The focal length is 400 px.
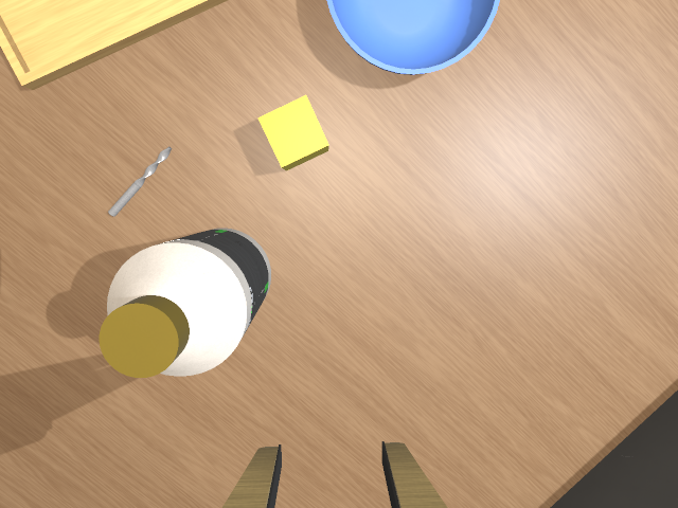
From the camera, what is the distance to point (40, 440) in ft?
0.98

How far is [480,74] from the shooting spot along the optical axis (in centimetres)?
27.6

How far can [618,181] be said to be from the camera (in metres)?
0.29

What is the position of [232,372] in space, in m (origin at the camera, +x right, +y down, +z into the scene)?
(-0.079, 0.088, 0.299)

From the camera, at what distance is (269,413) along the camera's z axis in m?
0.30

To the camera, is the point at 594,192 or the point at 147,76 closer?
the point at 147,76

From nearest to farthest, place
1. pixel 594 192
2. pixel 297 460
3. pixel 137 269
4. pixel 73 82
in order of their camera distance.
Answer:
pixel 137 269
pixel 73 82
pixel 594 192
pixel 297 460

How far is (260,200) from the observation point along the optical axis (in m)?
0.28

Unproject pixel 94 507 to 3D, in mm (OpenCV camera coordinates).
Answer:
(-188, 196, 309)

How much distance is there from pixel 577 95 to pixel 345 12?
0.559 feet

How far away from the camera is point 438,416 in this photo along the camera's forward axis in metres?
0.31

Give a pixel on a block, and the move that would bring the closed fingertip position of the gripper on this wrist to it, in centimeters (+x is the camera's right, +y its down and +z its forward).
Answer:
(295,133), offset (-2.5, -13.0, 13.2)

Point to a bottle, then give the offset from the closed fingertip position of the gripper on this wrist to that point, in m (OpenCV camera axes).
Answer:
[183,304], offset (-0.064, -0.035, 0.057)

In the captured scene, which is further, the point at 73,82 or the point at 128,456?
the point at 128,456

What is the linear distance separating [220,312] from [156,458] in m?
0.20

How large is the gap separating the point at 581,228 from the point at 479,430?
0.564 ft

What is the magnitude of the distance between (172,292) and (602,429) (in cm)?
33.9

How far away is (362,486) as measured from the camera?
316mm

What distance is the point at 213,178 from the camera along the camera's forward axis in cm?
27.9
